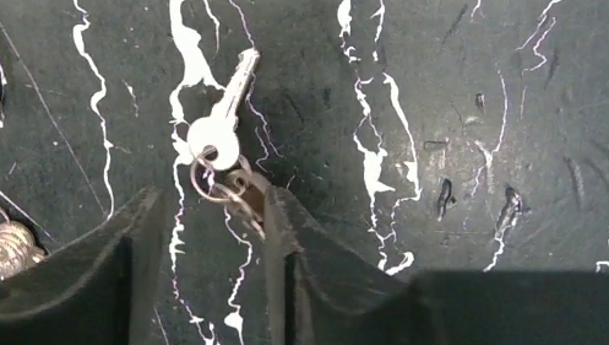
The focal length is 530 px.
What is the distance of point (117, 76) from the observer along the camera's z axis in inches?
6.99

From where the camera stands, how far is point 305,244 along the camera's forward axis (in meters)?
0.099

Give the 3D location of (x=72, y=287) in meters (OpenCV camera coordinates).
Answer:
(-0.034, 0.017, 0.075)

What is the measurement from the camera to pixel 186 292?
0.205m

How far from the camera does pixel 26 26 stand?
0.567ft

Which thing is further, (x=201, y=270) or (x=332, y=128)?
(x=201, y=270)

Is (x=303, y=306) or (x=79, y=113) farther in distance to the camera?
(x=79, y=113)

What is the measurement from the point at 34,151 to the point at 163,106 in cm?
5.5

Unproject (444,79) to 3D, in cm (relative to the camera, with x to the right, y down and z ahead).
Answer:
(4.4, -3.0, 17.3)

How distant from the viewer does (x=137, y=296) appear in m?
0.121

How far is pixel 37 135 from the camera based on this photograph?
0.186 m

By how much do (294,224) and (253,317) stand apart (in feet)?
0.344

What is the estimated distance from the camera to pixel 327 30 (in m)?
0.169

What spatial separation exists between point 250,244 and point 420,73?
0.277 ft

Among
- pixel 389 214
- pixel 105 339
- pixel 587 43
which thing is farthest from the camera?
pixel 389 214

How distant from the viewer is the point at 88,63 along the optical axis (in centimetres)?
17.6

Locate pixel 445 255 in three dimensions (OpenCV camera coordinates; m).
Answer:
(0.048, 0.029, 0.194)

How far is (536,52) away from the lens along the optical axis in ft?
0.556

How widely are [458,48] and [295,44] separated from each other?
0.051 m

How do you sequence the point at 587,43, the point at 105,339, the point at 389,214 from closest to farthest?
1. the point at 105,339
2. the point at 587,43
3. the point at 389,214

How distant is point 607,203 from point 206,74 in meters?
0.137
